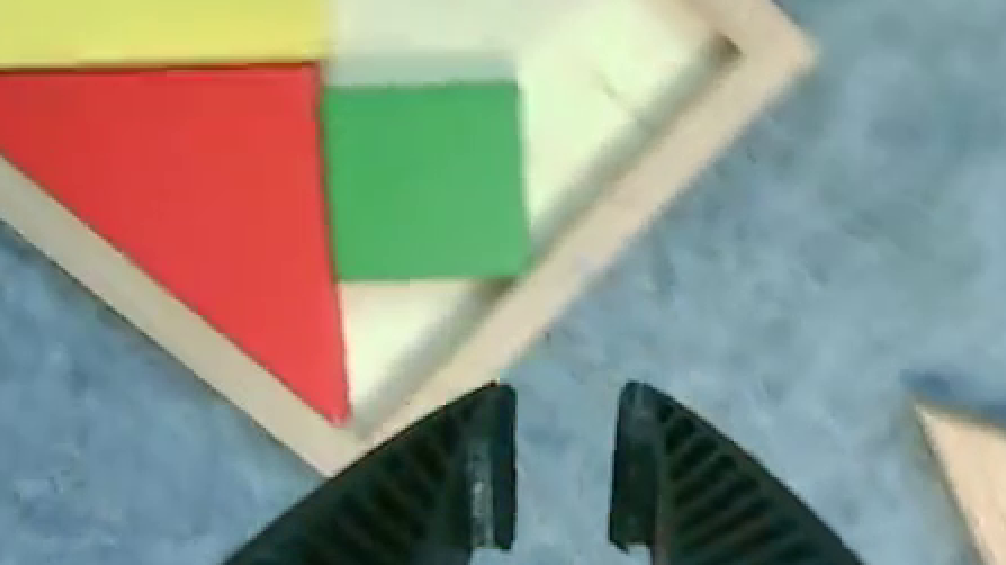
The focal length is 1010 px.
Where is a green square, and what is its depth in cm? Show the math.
Position in the image: (426, 181)
Endpoints: (324, 183), (524, 169)
Span in pixels = sqrt((524 - 324)^2 + (183 - 169)^2) = 200 px
Actual span: about 3.5 cm
Distance from the camera = focal length * actual span / span in pixels = 1010 * 3.5 / 200 = 17.7 cm
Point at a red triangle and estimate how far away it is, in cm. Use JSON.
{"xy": [172, 190], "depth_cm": 17.9}
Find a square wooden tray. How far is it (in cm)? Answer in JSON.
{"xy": [761, 55], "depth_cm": 17.7}
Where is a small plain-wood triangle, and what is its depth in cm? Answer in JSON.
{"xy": [998, 485], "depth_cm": 19.6}
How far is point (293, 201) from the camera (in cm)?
18.0
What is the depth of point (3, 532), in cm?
20.3
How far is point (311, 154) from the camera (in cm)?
17.8
